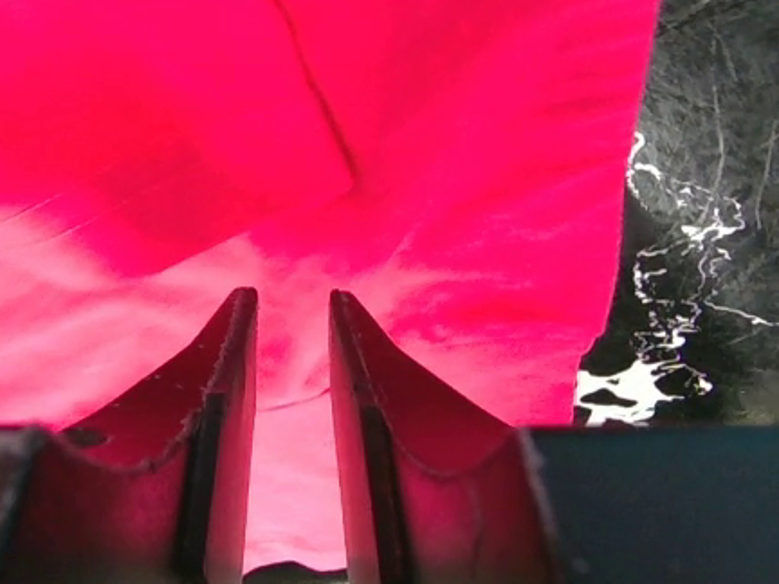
(1) Along the approach axis only, how far from the fingertips to the red t-shirt located at 89,54? Answer in mm.
Solution: 32 millimeters.
(2) Quick one: lateral offset from the jaws to the red t-shirt located at 89,54? Answer in mm.
Solution: Left by 39 millimeters.
